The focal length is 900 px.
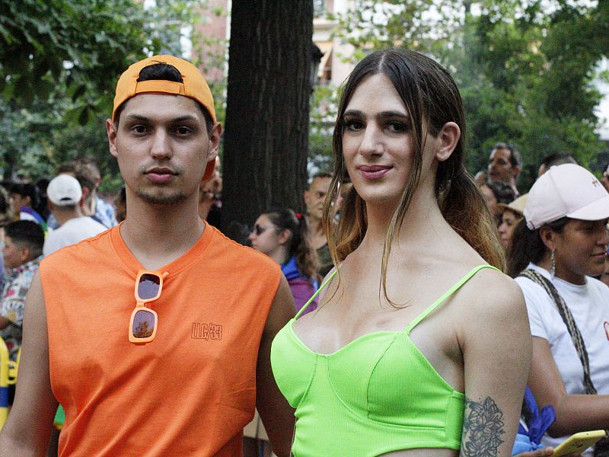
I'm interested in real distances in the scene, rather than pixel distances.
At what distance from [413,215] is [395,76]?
15.5 inches

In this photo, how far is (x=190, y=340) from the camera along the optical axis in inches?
109

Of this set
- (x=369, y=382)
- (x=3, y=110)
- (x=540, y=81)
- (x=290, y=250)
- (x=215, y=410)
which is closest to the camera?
(x=369, y=382)

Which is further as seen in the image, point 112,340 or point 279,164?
point 279,164

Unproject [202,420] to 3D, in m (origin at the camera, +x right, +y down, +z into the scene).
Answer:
(-0.31, 0.58, 2.72)

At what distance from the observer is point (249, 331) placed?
9.32ft

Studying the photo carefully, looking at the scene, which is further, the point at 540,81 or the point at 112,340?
the point at 540,81

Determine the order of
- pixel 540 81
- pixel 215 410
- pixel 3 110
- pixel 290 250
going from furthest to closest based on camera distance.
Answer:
pixel 3 110, pixel 540 81, pixel 290 250, pixel 215 410

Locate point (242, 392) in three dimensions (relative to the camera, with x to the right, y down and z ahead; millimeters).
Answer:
(-193, 511, 2796)

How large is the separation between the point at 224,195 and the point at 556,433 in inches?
141

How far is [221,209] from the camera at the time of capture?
261 inches

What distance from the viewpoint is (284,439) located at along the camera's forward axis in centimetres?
300

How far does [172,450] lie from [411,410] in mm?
802

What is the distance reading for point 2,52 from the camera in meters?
8.88

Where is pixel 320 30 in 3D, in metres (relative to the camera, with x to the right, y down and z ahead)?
(0.66, -7.96, 36.16)

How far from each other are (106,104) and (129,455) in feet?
24.2

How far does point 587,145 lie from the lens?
15.8m

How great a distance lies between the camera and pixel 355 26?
1899cm

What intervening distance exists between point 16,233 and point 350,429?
18.2 ft

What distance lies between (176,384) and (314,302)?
1.42 metres

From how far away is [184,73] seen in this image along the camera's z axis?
2.98 meters

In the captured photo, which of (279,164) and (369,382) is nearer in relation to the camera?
(369,382)

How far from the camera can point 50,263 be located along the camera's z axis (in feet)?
9.65
